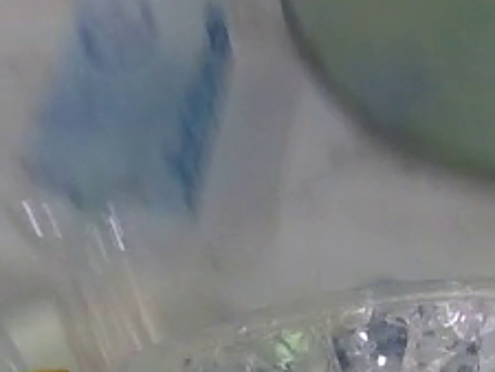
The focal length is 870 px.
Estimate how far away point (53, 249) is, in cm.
33.1
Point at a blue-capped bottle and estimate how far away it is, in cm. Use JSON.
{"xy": [128, 113], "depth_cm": 29.7}
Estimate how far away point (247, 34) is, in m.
0.378
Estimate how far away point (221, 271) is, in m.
0.329
